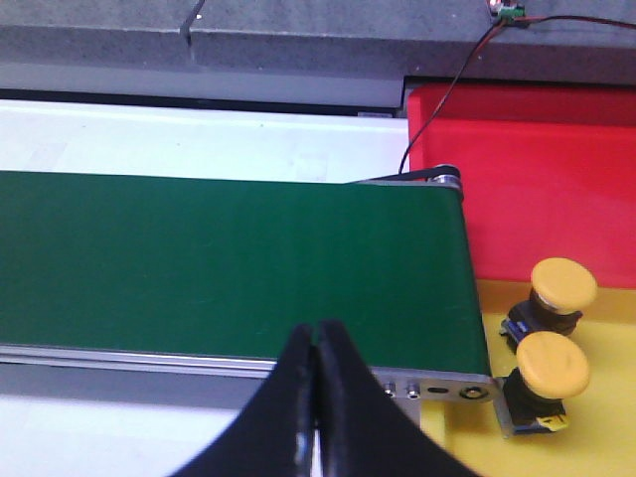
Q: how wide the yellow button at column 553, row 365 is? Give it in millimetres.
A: Around 36 millimetres across.
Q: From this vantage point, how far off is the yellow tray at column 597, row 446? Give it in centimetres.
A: Somewhere near 30.6 centimetres.
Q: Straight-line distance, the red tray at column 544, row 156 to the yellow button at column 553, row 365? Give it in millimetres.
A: Just about 287 millimetres.
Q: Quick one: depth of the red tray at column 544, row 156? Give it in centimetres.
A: 49.0 centimetres, roughly.
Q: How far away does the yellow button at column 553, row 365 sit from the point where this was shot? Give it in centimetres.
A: That's 26.3 centimetres.
